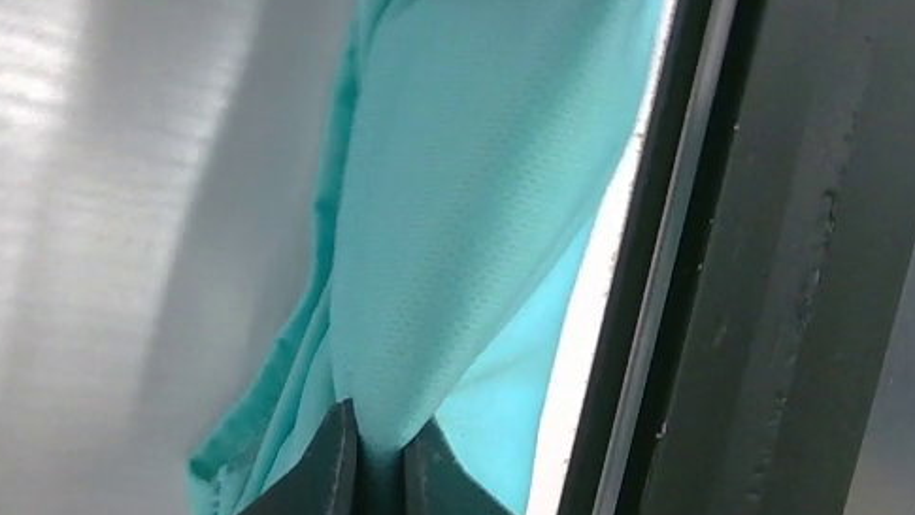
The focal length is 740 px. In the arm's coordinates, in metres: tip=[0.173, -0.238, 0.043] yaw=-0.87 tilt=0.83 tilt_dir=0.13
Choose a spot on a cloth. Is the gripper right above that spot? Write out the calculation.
Cloth: pixel (483, 153)
Where the gripper would land: (313, 384)
Gap right in the image ≈ 0.011 m
Gap up in the image ≈ 0.051 m
Image right, in the arm's axes = (cos(yaw), sin(yaw)) = (cos(-0.87), sin(-0.87)) = (0.645, -0.764)
Image up, in the arm's axes = (-sin(yaw), cos(yaw)) = (0.764, 0.645)
Move = gap right × image right + gap up × image up = 0.011 × (0.645, -0.764) + 0.051 × (0.764, 0.645) = (0.046, 0.024) m
Target = tip + move = (0.173, -0.238) + (0.046, 0.024) = (0.219, -0.214) m
Distance to move = √(0.046² + 0.024²) = 0.052 m
Lined up (within 0.02 m)? 0.052 ≥ 0.02, so no
